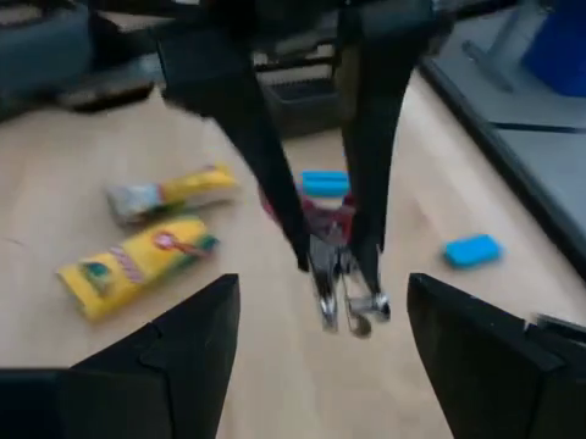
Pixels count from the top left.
(1) What's the spatial distance between point 213,21 and point 34,260 (centimeters)? Reply in plain English.
Solution: The real-world distance between point 213,21 and point 34,260 is approximately 21.5 centimeters.
(2) Camera-to-point 230,312 range (centimeters)? Reply in plain English.
Solution: In this image, the depth of point 230,312 is roughly 9.1 centimeters.
(3) camera to point 213,21 distance pls
(in centimeters) Reply in plain English.
Solution: The depth at point 213,21 is 12.3 centimeters.
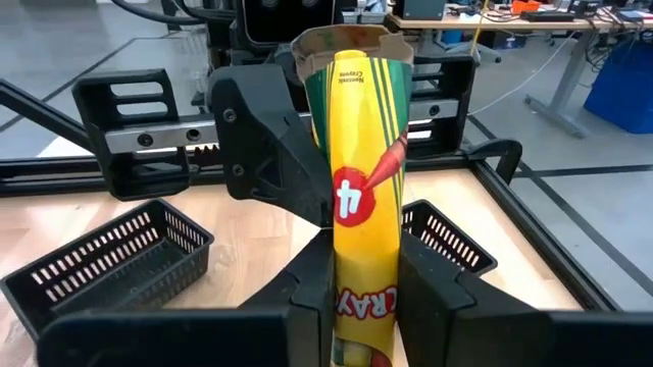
(4) What's the spatial distance between point 419,321 and point 590,196 (centimeters)? Reply in plain English.
Solution: The real-world distance between point 419,321 and point 590,196 is approximately 235.1 centimeters.
(5) Camera-to-point 389,231 range (centimeters)? Reply in plain English.
Solution: In this image, the depth of point 389,231 is roughly 8.8 centimeters.
(6) camera to point 419,321 distance pls
(in centimeters) Reply in plain English.
Solution: The depth at point 419,321 is 7.4 centimeters.
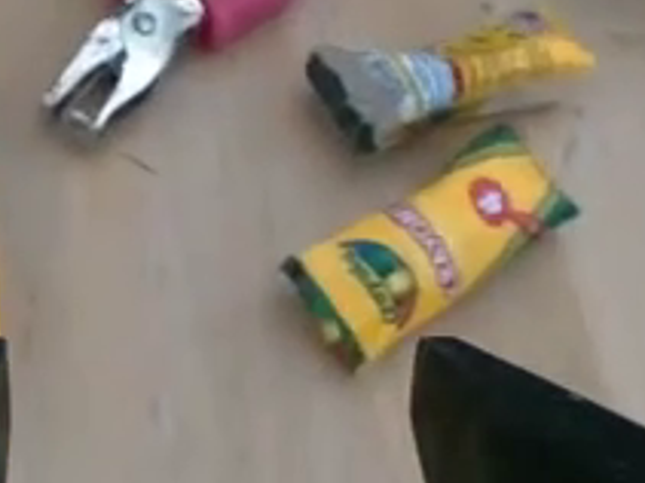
(7) What's the spatial distance between point 224,383 and point 267,200 (centimeters)? Reply in plain English.
Solution: The real-world distance between point 224,383 and point 267,200 is approximately 6.1 centimeters.
(8) Camera-to-point 267,200 range (centimeters)? Reply in plain English.
Solution: In this image, the depth of point 267,200 is roughly 29.6 centimeters.
(9) camera to point 508,371 distance pls
(in centimeters) Reply in plain English.
Solution: The depth at point 508,371 is 10.2 centimeters.
